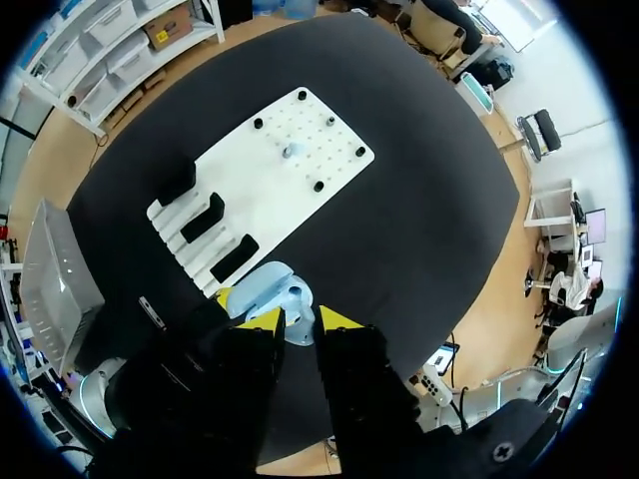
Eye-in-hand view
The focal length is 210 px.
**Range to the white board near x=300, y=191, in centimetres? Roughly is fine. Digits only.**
26

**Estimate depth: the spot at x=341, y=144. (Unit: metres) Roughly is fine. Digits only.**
0.27

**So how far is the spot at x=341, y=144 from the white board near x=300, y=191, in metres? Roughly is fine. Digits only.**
0.09

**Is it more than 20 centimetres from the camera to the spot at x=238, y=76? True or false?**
True.

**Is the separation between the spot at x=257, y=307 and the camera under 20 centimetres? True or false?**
True.

